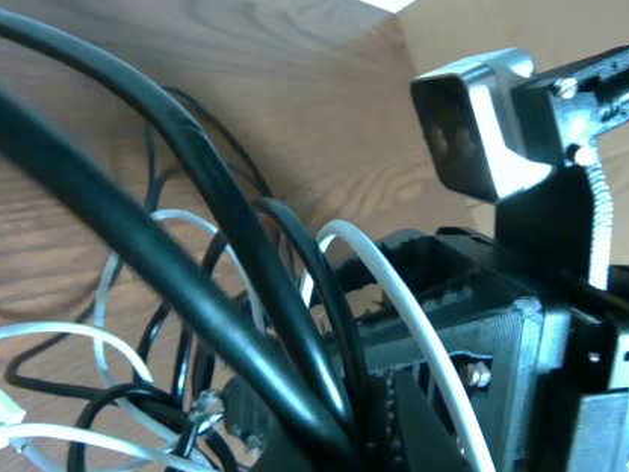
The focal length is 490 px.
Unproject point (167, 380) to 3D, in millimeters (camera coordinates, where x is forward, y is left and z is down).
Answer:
(369, 105, 104)

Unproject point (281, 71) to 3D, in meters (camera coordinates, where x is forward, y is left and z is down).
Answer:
(0.595, 0.038, -0.198)

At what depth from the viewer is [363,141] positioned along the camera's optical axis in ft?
2.306

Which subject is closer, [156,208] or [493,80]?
[493,80]

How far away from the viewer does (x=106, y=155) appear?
0.384m

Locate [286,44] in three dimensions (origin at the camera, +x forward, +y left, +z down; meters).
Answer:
(0.618, 0.034, -0.241)

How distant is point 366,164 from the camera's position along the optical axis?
0.687 meters

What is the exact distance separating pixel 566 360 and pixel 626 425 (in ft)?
0.069

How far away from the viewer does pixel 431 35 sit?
903mm

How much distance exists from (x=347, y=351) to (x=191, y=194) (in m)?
0.364

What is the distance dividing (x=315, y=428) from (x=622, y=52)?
128mm

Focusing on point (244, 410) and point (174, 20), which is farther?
point (174, 20)

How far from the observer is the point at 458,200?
0.927m

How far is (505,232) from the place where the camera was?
17.2 centimetres

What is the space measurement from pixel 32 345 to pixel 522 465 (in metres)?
0.288

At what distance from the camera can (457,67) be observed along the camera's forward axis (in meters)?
0.139

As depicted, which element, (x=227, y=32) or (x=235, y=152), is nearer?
(x=235, y=152)

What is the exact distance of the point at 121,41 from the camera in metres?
0.427

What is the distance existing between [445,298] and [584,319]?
0.119 feet

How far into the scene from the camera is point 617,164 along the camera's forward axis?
2.559 feet

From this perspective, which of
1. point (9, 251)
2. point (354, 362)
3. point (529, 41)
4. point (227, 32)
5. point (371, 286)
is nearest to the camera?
point (354, 362)

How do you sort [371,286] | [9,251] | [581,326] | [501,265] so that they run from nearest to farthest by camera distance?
[581,326] → [501,265] → [371,286] → [9,251]

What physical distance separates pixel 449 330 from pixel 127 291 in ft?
0.972
